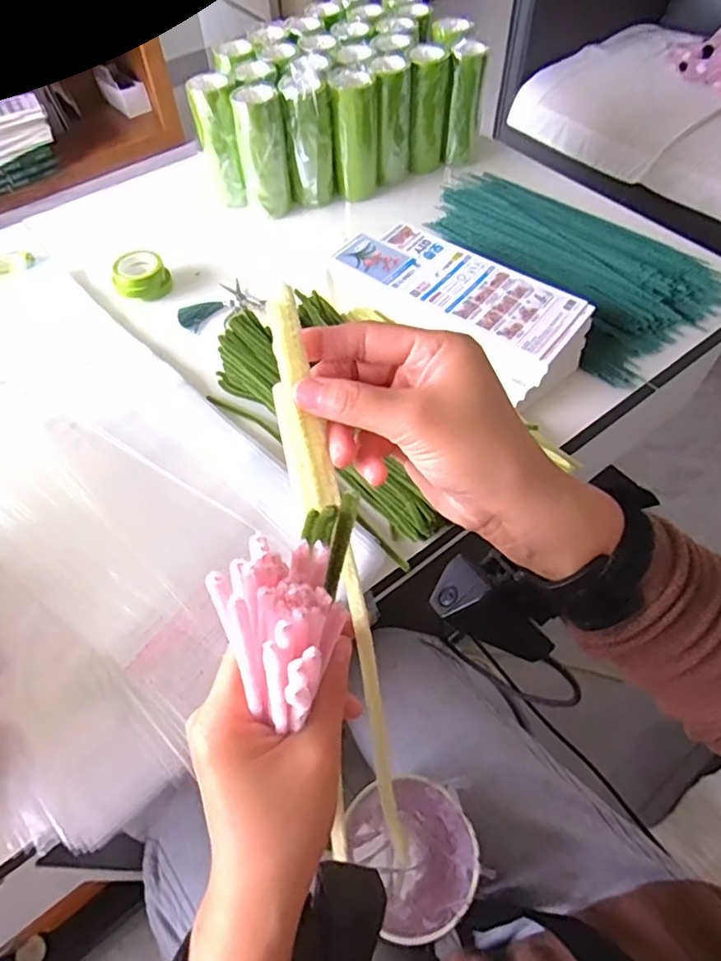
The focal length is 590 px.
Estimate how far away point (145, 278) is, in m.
0.72
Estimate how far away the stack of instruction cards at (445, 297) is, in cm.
66.7
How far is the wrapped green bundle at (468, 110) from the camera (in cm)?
86.2
